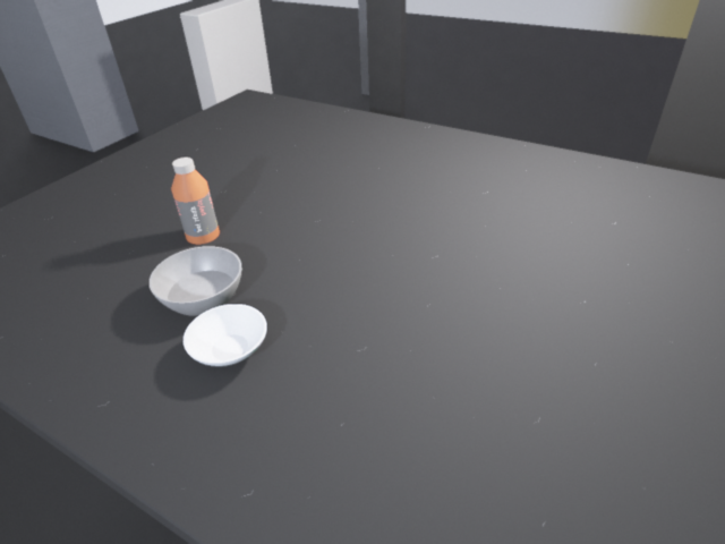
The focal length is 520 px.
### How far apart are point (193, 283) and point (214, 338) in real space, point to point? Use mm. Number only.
125

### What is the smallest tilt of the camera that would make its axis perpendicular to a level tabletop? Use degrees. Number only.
51

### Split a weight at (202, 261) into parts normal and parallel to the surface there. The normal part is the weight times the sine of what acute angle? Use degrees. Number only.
26

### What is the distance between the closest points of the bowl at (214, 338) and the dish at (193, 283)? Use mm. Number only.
13

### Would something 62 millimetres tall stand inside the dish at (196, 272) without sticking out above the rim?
No

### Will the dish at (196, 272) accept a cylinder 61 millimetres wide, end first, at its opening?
Yes

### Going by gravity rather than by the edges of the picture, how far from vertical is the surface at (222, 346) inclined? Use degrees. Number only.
90

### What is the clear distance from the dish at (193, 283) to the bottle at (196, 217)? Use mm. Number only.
71

